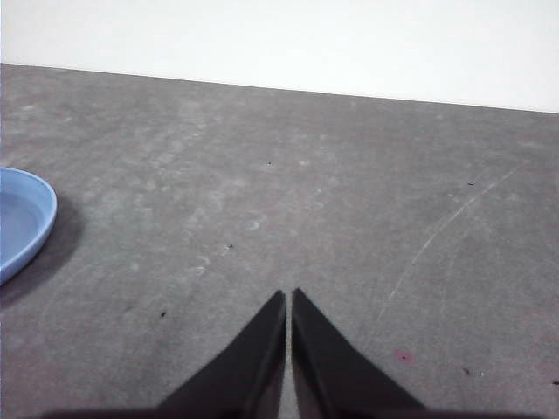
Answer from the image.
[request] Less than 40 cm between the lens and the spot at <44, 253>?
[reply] yep
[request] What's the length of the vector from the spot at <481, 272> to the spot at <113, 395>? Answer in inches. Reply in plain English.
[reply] The actual distance between the spot at <481, 272> and the spot at <113, 395> is close to 10.9 in.
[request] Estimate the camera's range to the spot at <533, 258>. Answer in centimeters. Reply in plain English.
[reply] In this image, the depth of the spot at <533, 258> is roughly 33.8 cm.
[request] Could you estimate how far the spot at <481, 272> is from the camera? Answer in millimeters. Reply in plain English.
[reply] Seen from the camera, the spot at <481, 272> lies at a depth of 319 mm.
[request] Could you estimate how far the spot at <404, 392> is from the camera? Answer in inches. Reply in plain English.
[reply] The spot at <404, 392> lies at roughly 2.8 in from the camera.
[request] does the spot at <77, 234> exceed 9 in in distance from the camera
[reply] yep
